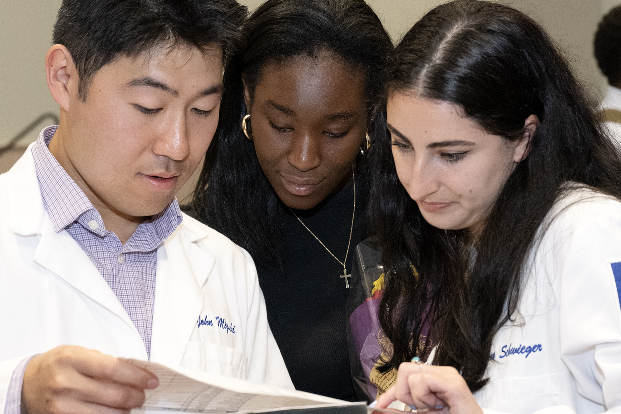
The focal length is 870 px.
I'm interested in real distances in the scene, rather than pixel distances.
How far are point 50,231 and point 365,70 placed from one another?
2.81 feet

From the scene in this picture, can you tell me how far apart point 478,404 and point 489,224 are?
34cm

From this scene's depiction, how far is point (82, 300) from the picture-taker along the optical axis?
1.30m

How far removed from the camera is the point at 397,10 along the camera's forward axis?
704 centimetres

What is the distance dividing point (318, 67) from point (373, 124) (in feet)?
0.70

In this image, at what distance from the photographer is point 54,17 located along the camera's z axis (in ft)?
23.3

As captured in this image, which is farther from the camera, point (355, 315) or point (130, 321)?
point (355, 315)

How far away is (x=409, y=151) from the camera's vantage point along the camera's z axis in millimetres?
1384

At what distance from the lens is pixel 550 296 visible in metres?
1.24

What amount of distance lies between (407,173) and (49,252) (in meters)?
0.56

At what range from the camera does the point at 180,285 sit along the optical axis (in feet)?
4.62

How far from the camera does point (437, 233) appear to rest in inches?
62.8

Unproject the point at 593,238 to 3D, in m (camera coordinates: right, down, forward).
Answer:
(0.38, 0.04, 1.18)

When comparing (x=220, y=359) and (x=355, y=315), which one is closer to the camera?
(x=220, y=359)

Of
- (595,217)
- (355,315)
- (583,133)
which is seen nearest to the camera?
(595,217)

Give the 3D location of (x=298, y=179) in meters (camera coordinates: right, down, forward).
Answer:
(-0.03, -0.06, 1.87)

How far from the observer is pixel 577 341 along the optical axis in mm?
1145

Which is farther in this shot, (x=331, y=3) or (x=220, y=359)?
(x=331, y=3)

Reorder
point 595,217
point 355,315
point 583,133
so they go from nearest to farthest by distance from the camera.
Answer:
point 595,217 < point 583,133 < point 355,315

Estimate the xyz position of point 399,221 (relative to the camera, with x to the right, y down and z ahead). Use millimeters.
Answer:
(170, 27, 1654)

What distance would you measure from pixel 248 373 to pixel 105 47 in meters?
0.59

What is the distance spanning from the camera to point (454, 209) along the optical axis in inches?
54.3

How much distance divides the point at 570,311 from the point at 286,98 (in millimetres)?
871
